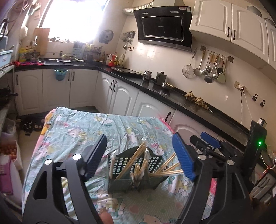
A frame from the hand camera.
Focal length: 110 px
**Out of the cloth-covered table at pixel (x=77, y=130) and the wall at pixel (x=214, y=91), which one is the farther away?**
the wall

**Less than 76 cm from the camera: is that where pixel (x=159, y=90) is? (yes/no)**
no

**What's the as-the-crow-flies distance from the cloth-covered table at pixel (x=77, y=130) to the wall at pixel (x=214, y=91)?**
about 132.2 cm

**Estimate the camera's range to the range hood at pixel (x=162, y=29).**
about 108.3 cm

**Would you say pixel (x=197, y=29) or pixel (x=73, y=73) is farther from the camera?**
pixel (x=73, y=73)

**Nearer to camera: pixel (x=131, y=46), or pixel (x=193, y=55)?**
pixel (x=193, y=55)

